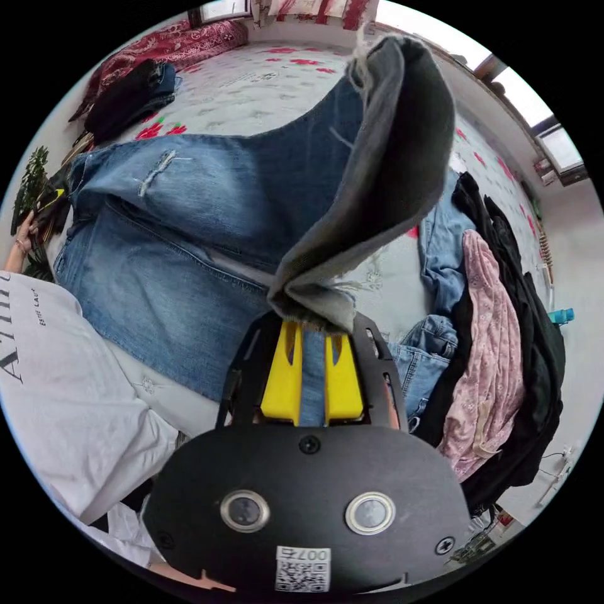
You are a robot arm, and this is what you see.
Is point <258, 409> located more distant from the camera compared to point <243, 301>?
no

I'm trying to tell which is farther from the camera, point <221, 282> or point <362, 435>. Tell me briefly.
Point <221, 282>, it's more distant.

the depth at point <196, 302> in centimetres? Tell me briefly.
That's 24.6 cm.

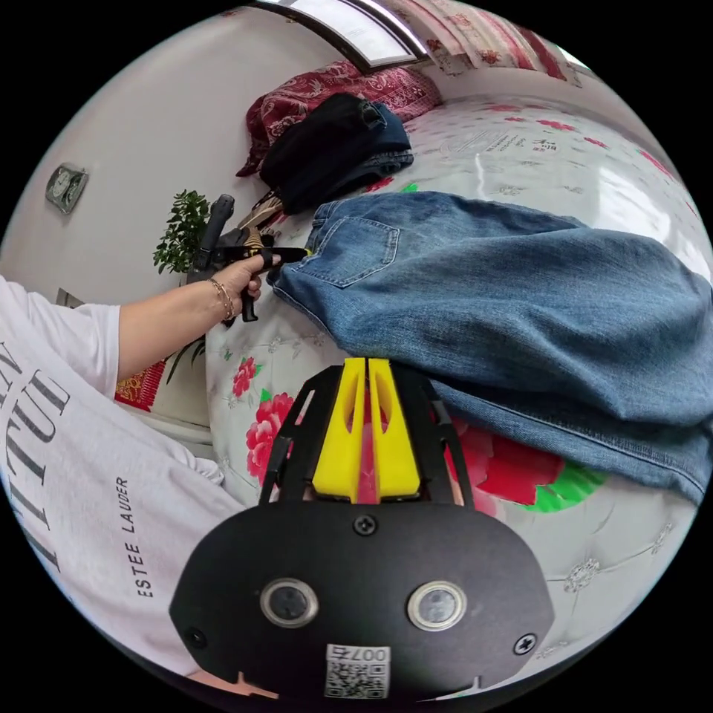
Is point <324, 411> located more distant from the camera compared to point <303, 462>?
yes

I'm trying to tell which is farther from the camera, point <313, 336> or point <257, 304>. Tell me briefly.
Point <257, 304>, it's more distant.

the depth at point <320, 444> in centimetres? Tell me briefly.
That's 7.3 cm.

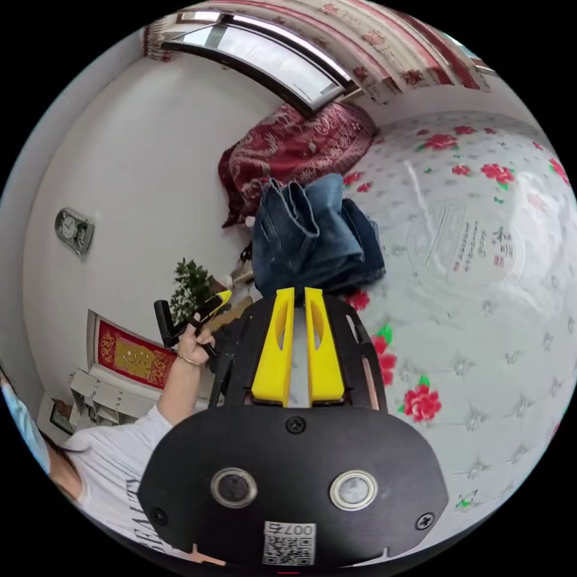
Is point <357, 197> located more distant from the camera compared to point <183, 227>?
no

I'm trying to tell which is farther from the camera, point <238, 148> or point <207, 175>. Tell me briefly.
Point <207, 175>, it's more distant.

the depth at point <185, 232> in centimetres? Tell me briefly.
That's 108.1 cm.

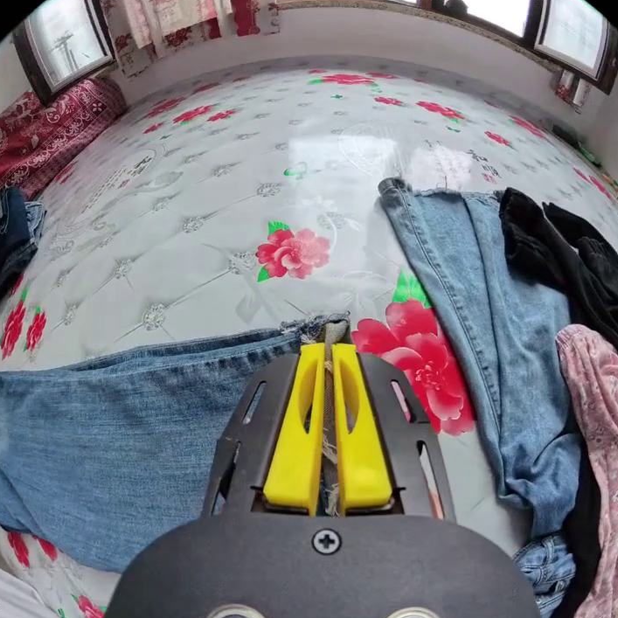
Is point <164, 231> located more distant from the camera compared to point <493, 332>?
yes

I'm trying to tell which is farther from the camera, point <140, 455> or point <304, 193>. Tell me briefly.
Point <304, 193>, it's more distant.

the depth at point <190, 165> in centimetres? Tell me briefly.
That's 42.1 cm.

